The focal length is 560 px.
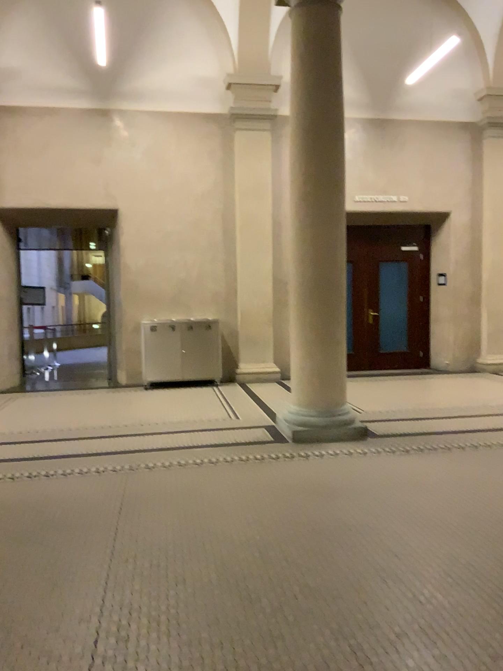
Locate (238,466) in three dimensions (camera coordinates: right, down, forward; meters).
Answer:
(-0.09, 1.09, 4.38)

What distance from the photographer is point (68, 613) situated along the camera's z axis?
2334mm

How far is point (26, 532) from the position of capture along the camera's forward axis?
10.4ft

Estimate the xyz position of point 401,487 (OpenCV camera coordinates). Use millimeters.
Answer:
(1031, 1092, 3828)

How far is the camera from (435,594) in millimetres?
2447

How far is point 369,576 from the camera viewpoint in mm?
2600

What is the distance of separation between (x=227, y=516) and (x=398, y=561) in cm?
105

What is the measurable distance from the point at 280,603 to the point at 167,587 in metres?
0.52

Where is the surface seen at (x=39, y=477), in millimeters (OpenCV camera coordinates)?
(-1586, 1118, 4195)

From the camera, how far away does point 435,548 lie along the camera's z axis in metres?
2.91

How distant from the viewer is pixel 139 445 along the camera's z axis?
498 cm

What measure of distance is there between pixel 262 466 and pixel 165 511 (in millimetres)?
1112

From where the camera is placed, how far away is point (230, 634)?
218 centimetres

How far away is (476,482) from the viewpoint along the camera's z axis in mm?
3928

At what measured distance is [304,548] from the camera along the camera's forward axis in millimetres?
2906
